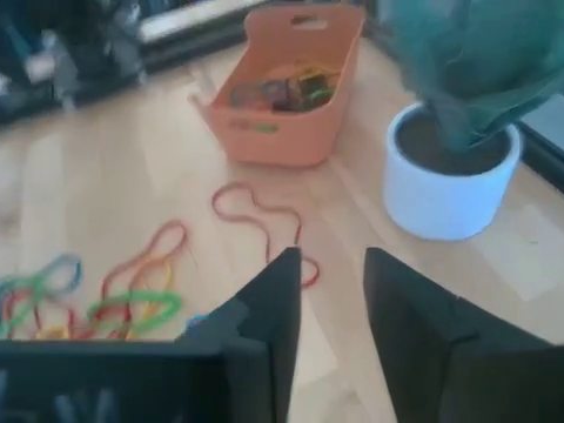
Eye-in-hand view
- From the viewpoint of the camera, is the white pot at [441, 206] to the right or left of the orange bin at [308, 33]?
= right
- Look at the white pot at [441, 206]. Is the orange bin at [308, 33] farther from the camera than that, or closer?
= farther
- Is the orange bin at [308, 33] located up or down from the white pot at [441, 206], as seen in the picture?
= up
